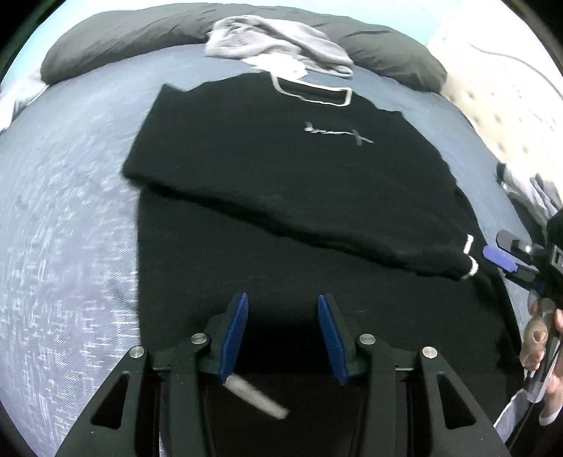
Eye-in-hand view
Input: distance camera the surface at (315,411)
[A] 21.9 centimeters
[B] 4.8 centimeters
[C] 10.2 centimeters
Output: C
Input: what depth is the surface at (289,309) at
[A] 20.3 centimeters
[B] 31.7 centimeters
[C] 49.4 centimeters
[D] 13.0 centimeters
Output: D
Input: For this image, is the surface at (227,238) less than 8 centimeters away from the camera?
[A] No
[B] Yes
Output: A
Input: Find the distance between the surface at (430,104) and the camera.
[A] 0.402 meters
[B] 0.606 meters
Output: B
